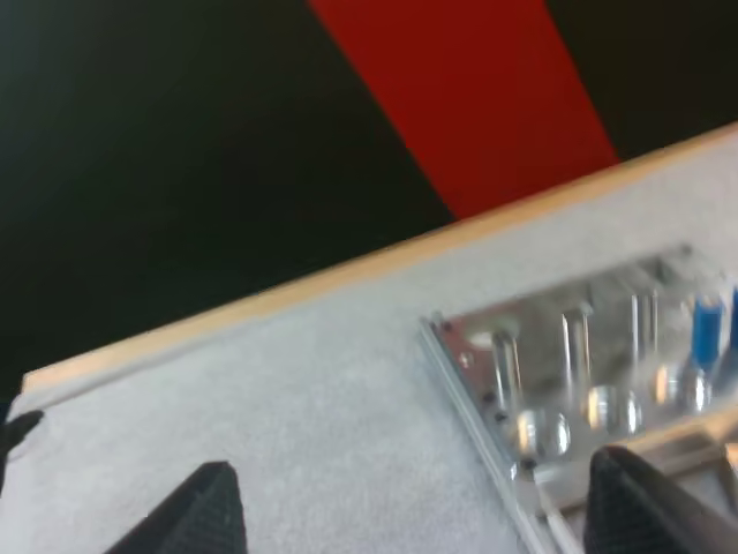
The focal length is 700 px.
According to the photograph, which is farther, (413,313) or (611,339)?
(413,313)

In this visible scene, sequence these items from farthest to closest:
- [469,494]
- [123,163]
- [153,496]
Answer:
[123,163] → [153,496] → [469,494]

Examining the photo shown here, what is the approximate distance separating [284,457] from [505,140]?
2.482 feet

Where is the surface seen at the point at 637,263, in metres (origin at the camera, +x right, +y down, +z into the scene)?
(0.220, -0.023, 0.614)

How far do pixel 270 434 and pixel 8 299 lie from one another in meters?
0.654

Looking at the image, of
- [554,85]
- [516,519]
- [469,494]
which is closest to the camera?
[516,519]

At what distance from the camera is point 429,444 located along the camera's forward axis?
565mm

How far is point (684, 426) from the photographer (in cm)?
46.3

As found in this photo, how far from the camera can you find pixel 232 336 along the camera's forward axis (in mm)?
744

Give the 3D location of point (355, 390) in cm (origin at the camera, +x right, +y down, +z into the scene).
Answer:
(-2.5, 9.2, 63.6)

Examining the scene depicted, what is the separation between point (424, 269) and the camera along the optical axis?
0.777 m

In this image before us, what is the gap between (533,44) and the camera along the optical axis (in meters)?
1.093

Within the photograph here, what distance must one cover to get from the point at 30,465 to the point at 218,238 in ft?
1.736

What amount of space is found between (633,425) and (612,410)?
0.062 feet

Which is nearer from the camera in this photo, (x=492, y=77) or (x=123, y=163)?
(x=123, y=163)

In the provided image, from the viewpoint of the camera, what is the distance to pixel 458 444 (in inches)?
21.98

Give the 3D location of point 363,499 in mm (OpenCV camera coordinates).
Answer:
(-15, 159, 533)

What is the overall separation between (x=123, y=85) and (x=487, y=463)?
28.44 inches

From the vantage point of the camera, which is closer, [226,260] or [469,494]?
[469,494]

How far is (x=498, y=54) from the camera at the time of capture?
3.562 ft

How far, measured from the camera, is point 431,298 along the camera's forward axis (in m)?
0.731

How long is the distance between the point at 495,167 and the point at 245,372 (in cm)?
66.2

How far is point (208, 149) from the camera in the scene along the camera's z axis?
1026 mm
